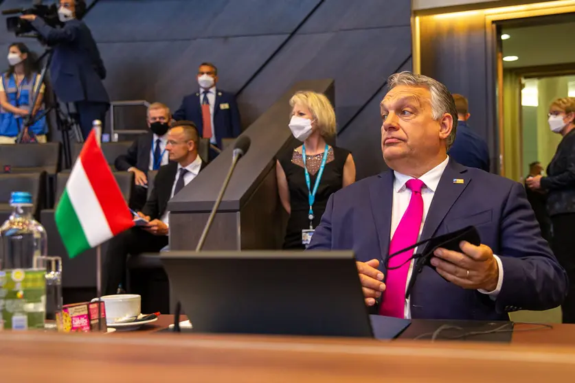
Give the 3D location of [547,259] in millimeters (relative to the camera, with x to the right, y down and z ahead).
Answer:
(671, 175, 1721)

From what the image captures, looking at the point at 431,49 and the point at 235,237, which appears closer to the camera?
the point at 235,237

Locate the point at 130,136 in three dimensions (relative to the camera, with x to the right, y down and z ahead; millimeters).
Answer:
(-1784, -630, 7586)

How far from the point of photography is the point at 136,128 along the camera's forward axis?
25.3 feet

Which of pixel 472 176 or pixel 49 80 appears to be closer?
pixel 472 176

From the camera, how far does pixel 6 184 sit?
4.90 m

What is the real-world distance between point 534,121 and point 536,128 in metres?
0.09

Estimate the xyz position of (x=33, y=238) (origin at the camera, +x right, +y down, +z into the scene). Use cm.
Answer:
(-59, 11, 154)

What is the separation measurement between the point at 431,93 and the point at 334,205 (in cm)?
45

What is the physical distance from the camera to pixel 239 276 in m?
1.05

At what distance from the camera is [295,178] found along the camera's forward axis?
3.65 m

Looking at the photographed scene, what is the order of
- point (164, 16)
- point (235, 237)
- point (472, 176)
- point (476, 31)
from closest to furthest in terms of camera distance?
point (472, 176) < point (235, 237) < point (476, 31) < point (164, 16)

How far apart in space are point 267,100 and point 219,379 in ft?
22.7

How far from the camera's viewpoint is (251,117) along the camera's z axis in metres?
7.48

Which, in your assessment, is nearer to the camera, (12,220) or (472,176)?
(12,220)

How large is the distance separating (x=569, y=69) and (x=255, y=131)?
213 inches

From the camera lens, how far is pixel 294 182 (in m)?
3.64

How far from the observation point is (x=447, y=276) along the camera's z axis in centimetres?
149

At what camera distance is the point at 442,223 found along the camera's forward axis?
182 cm

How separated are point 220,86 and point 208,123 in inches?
48.4

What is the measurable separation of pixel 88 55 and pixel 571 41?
514 centimetres

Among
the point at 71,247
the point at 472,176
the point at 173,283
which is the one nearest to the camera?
the point at 173,283

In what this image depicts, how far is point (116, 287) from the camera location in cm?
419
